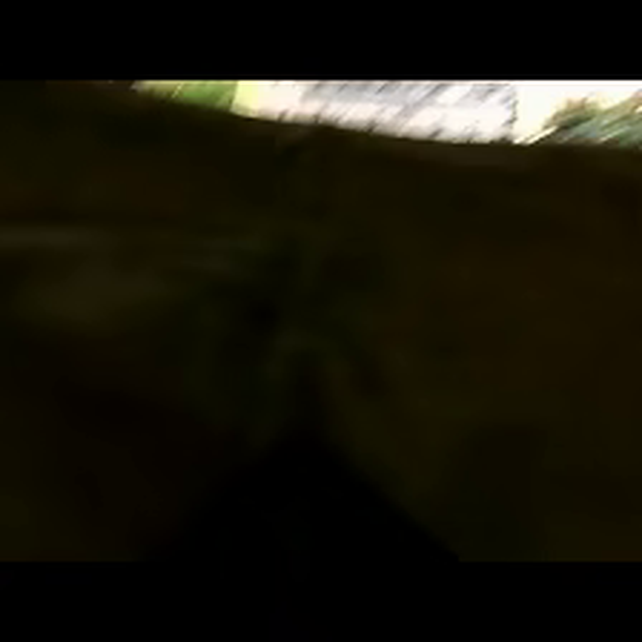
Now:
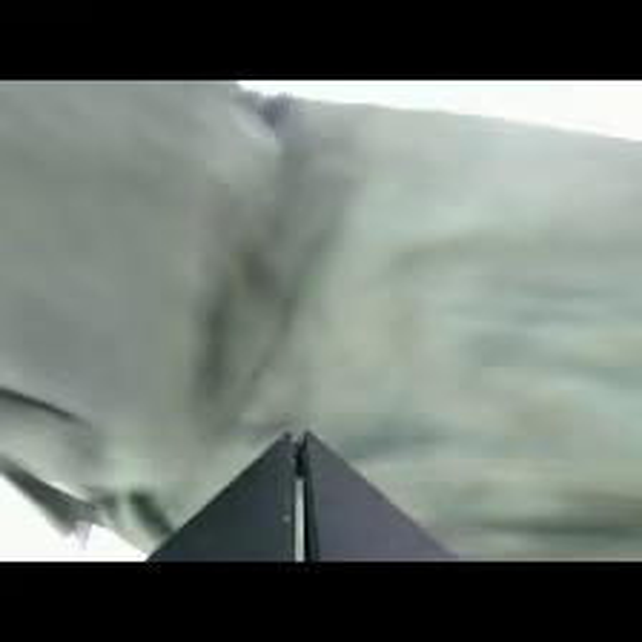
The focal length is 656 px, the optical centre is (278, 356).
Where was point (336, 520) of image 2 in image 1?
on the gripper
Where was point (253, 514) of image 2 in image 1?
on the gripper
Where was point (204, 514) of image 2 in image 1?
on the gripper
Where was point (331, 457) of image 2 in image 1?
on the gripper
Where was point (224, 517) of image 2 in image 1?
on the gripper
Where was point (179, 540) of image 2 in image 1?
on the gripper
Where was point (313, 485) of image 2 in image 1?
on the gripper
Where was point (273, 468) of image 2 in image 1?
on the gripper
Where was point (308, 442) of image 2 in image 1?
on the gripper
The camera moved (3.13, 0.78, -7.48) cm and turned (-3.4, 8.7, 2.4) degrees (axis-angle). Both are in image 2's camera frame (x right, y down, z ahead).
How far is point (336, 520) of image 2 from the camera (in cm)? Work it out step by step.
Match in image 1: it moves with the camera, so can't triangulate
Depth ≈ 13.6 cm
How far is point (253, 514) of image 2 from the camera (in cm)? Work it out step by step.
Match in image 1: it moves with the camera, so can't triangulate
Depth ≈ 13.8 cm
